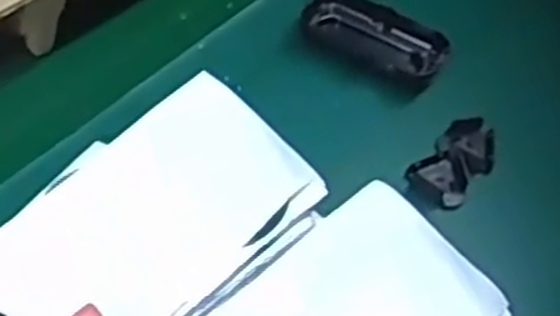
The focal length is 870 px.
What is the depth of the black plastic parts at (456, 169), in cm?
60.2
